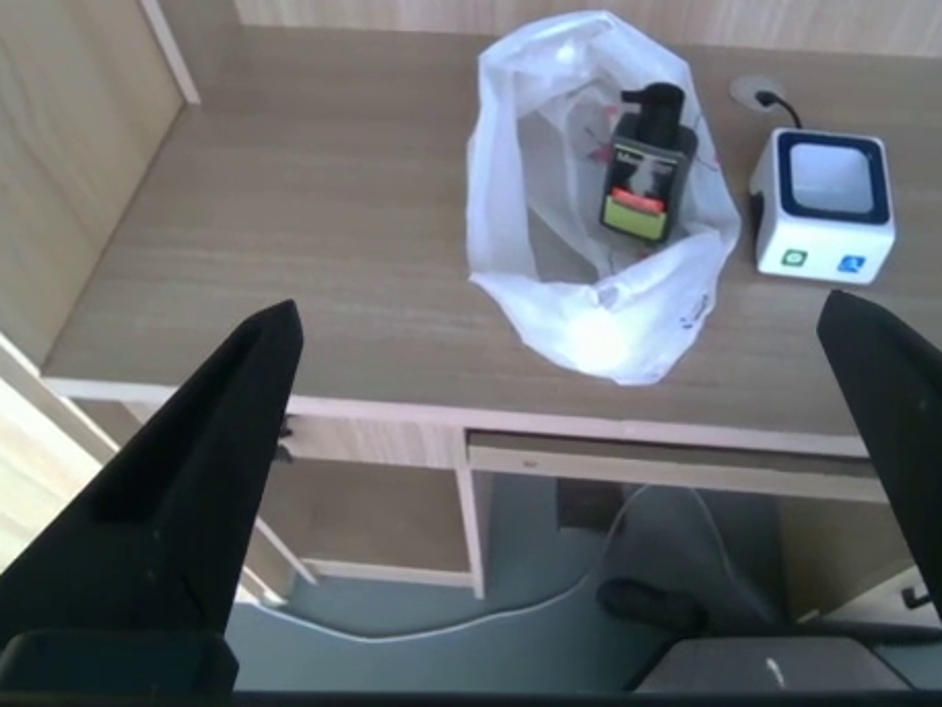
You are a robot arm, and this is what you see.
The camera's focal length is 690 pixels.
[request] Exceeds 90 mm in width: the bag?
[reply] Yes.
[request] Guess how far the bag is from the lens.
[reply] The range from the camera to the bag is 418 mm.
